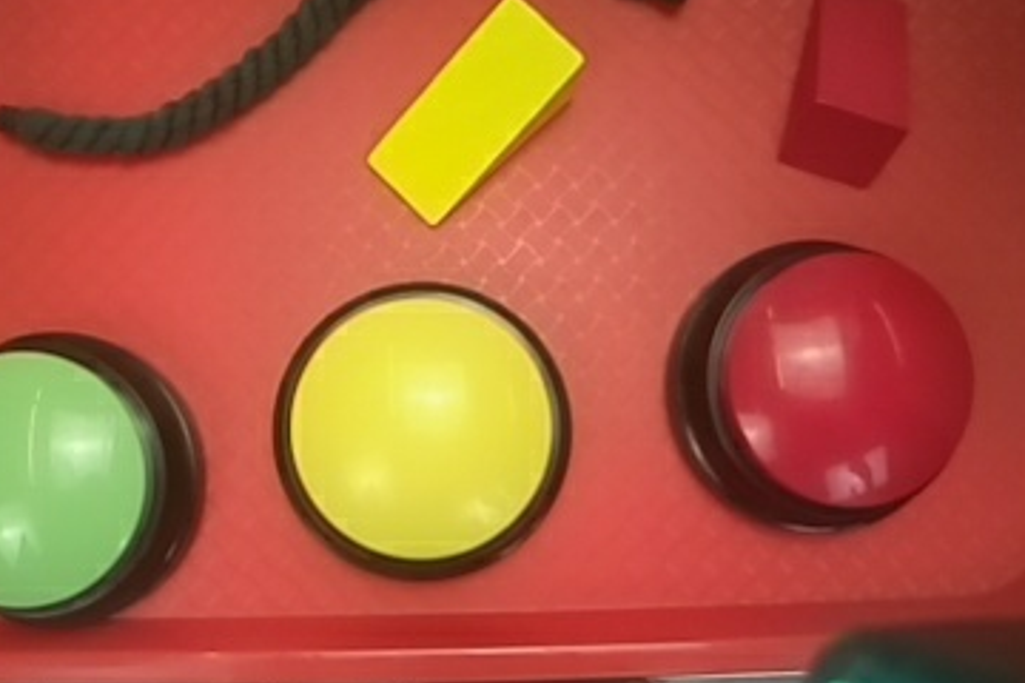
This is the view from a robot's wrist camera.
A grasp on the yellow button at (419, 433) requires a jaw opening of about 7.7 cm.
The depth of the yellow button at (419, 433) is 25.2 cm.
